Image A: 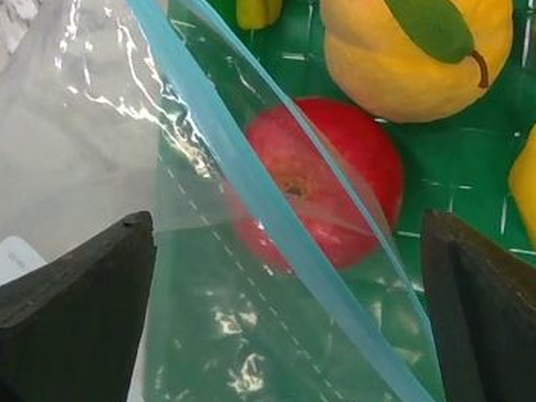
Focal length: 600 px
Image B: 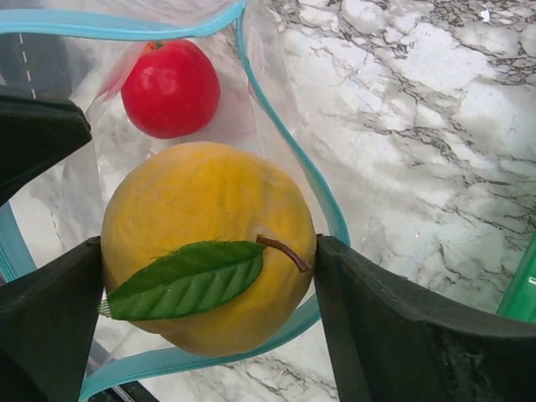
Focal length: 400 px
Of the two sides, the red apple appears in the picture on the left.
